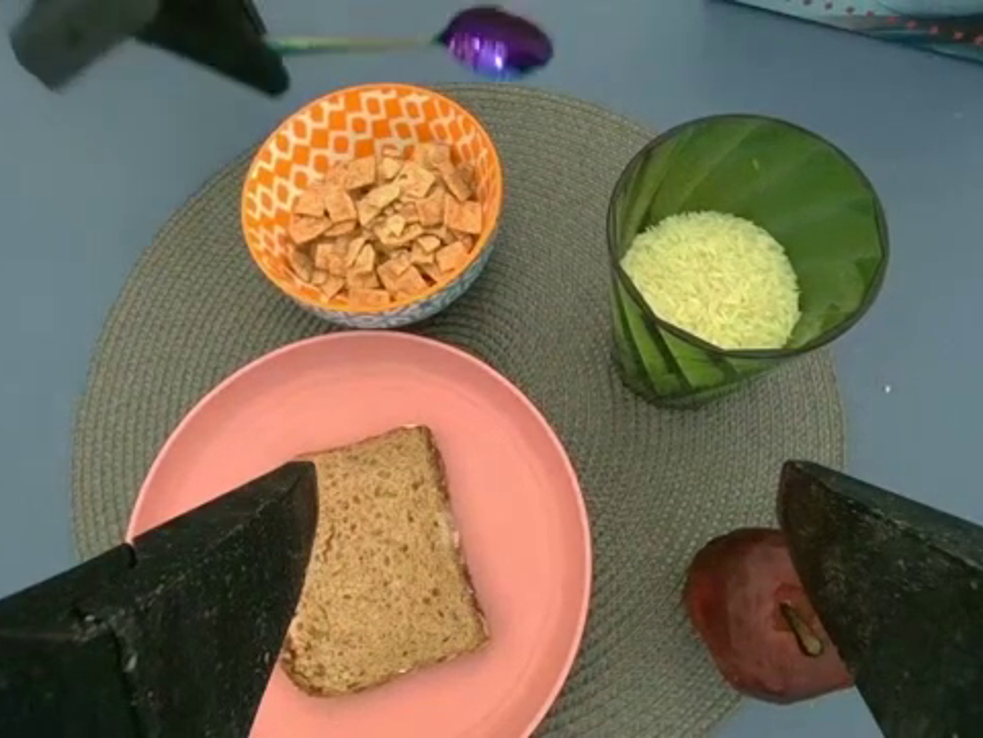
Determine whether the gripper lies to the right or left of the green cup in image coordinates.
left

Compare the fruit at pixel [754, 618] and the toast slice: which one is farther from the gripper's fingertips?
toast slice

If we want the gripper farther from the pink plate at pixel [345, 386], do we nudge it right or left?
right

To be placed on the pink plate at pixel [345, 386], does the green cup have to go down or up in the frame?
down

